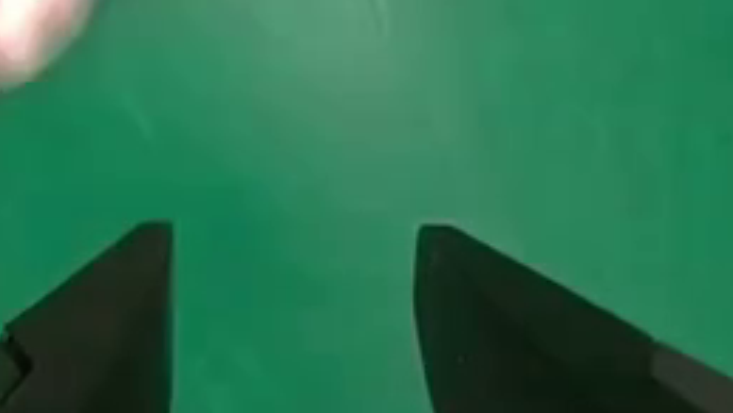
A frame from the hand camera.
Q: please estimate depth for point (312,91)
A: 20.9 centimetres
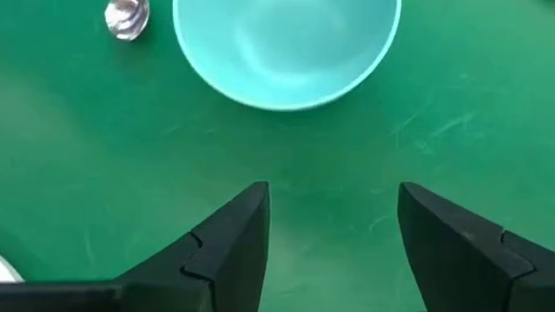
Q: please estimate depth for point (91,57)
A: 32.7 centimetres
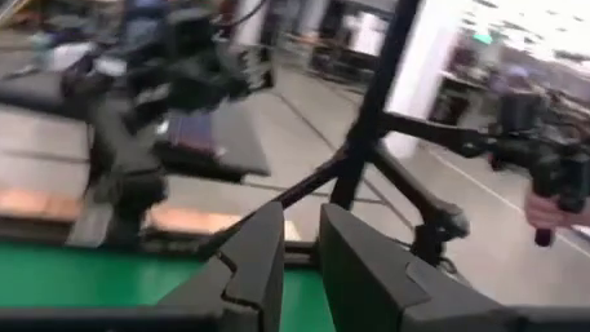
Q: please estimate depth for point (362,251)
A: 7.9 centimetres
